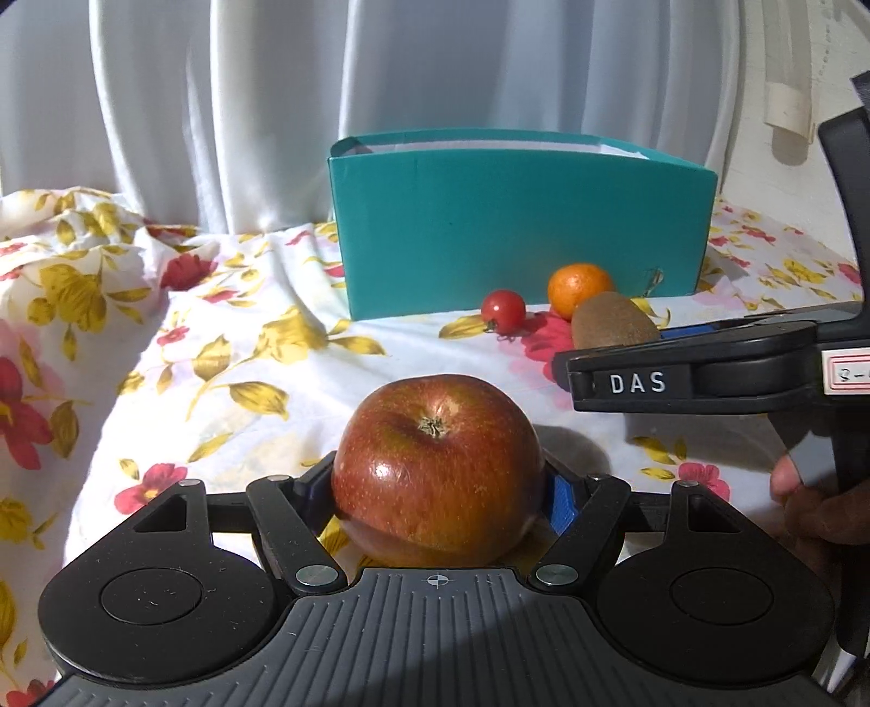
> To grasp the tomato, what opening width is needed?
around 28mm
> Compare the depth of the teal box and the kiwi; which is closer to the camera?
the kiwi
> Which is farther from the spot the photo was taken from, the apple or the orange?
the orange
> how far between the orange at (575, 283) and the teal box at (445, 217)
around 88mm
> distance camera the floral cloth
around 248mm
